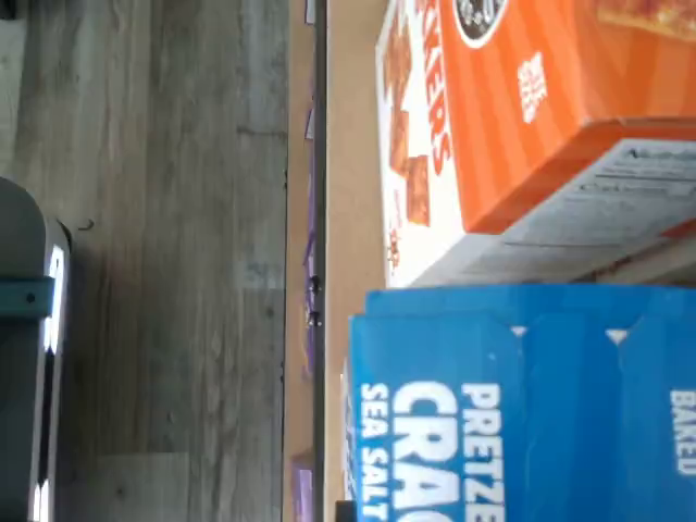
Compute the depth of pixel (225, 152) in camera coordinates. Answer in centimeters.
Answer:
Relative to the camera, pixel (225, 152) sits at a depth of 109.4 centimeters.
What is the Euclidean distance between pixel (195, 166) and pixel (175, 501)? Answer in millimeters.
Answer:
Taking depth into account, pixel (195, 166) and pixel (175, 501) are 522 millimeters apart.
